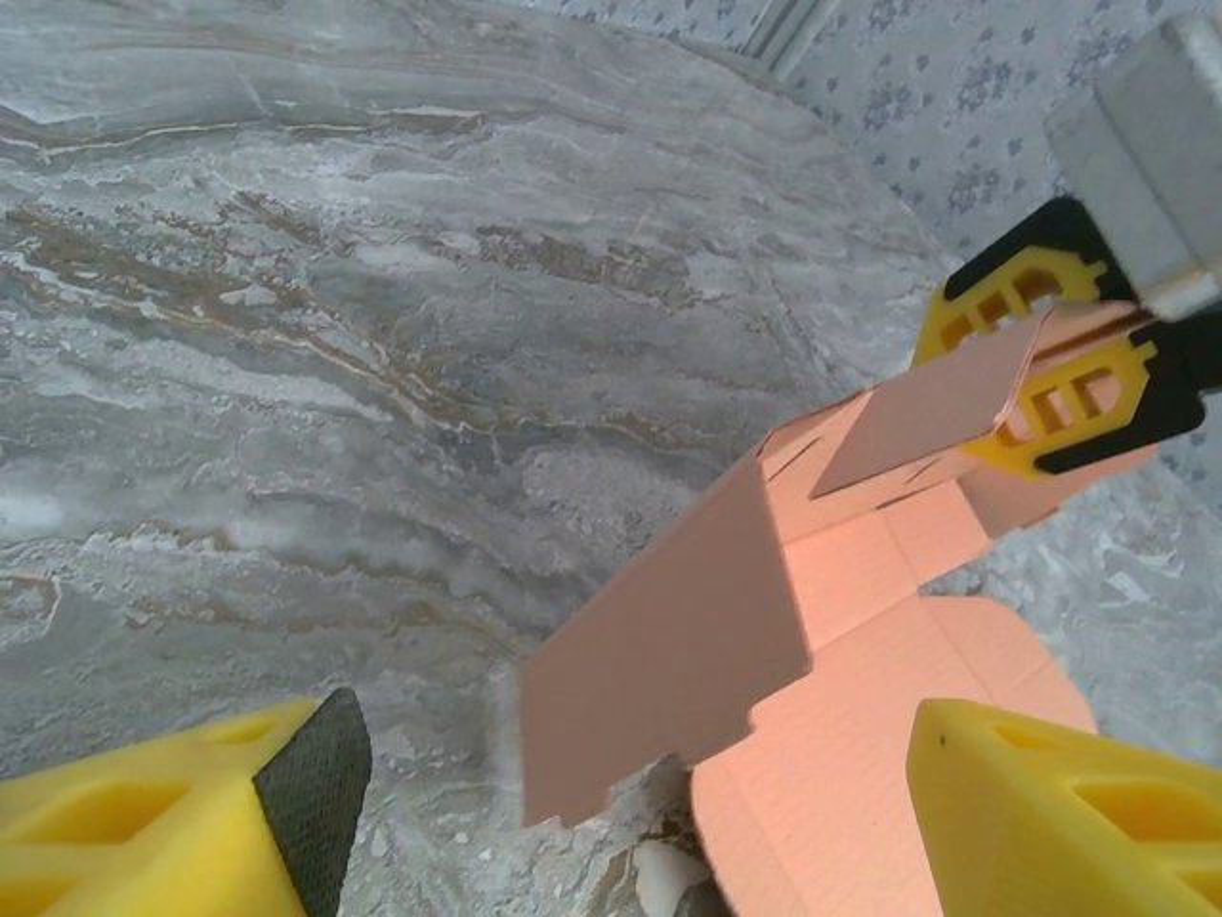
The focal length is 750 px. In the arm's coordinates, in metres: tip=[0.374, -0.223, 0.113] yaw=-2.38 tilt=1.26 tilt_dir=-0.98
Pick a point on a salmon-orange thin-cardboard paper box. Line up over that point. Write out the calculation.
Salmon-orange thin-cardboard paper box: pixel (766, 648)
Spot straight below the gripper: (408, 913)
Gap right in the picture: about 0.022 m
Gap up in the picture: about 0.019 m
Picture right, in the arm's axes = (cos(yaw), sin(yaw)) = (cos(-2.38), sin(-2.38)) = (-0.724, -0.690)
Picture up, in the arm's axes = (-sin(yaw), cos(yaw)) = (0.690, -0.724)
Move = gap right * picture right + gap up * picture up = 0.022 * (-0.724, -0.690) + 0.019 * (0.690, -0.724) = (-0.003, -0.029) m
Target = tip + move = (0.374, -0.223) + (-0.003, -0.029) = (0.371, -0.252) m
Distance to move = sqrt((-0.003)^2 + (-0.029)^2) = 0.029 m
Lined up already (within 0.02 m)? 0.029 >= 0.02, so no
